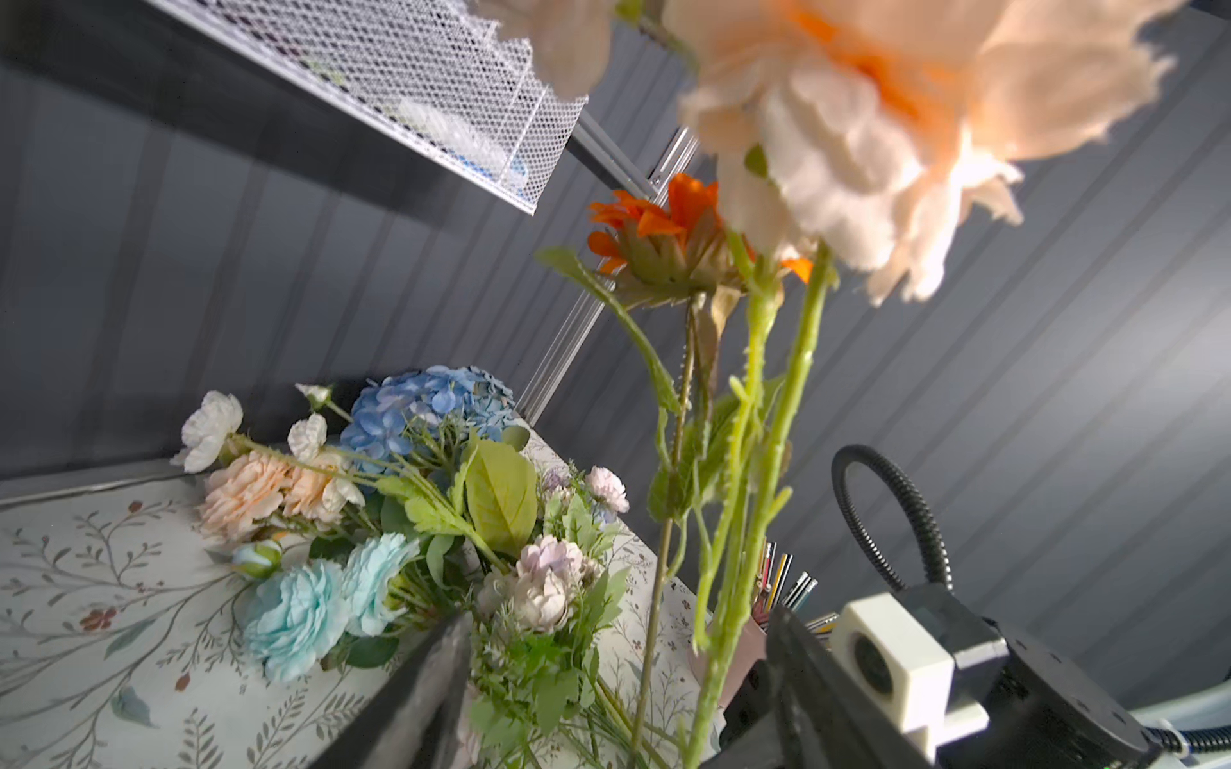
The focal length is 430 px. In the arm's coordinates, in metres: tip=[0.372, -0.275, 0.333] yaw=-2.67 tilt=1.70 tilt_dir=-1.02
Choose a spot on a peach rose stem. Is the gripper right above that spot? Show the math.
Peach rose stem: at (801, 348)
Going straight down, the gripper lands at: (613, 633)
Error right in the image ≈ 0.009 m
Error up in the image ≈ 0.021 m
Image right, in the arm's axes = (cos(yaw), sin(yaw)) = (cos(-2.67), sin(-2.67)) = (-0.891, -0.454)
Image up, in the arm's axes = (-sin(yaw), cos(yaw)) = (0.454, -0.891)
Move = error right · image right + error up · image up = 0.009 · (-0.891, -0.454) + 0.021 · (0.454, -0.891) = (0.002, -0.023) m
Target = tip + move = (0.372, -0.275) + (0.002, -0.023) = (0.374, -0.298) m
Length of the move = √(0.002² + (-0.023)²) = 0.023 m
Lined up (within 0.02 m)? 0.023 ≥ 0.02, so no
